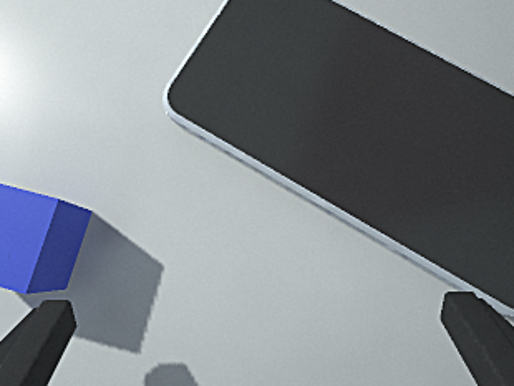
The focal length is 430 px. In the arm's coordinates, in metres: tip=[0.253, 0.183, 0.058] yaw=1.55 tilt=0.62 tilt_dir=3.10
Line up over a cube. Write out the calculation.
Cube: at (12, 237)
Going straight down, the gripper lands at: (255, 301)
Offset right in the picture ≈ -0.069 m
Offset up in the picture ≈ 0.022 m
Picture right, in the arm's axes = (cos(yaw), sin(yaw)) = (cos(1.55), sin(1.55)) = (0.021, 1.000)
Picture up, in the arm's axes = (-sin(yaw), cos(yaw)) = (-1.000, 0.021)
Move = offset right × picture right + offset up × picture up = -0.069 × (0.021, 1.000) + 0.022 × (-1.000, 0.021) = (-0.023, -0.069) m
New position = tip + move = (0.253, 0.183) + (-0.023, -0.069) = (0.230, 0.114) m
Distance to move = √((-0.023)² + (-0.069)²) = 0.073 m
Lined up already (within 0.02 m)? 0.073 ≥ 0.02, so no
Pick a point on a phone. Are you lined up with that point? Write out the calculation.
Phone: at (388, 138)
Going straight down, the gripper lands at: (255, 301)
Offset right in the picture ≈ 0.047 m
Offset up in the picture ≈ 0.055 m
Picture right, in the arm's axes = (cos(yaw), sin(yaw)) = (cos(1.55), sin(1.55)) = (0.021, 1.000)
Picture up, in the arm's axes = (-sin(yaw), cos(yaw)) = (-1.000, 0.021)
Move = offset right × picture right + offset up × picture up = 0.047 × (0.021, 1.000) + 0.055 × (-1.000, 0.021) = (-0.054, 0.048) m
New position = tip + move = (0.253, 0.183) + (-0.054, 0.048) = (0.199, 0.231) m
Distance to move = √((-0.054)² + 0.048²) = 0.072 m
Lined up (within 0.02 m)? 0.072 ≥ 0.02, so no
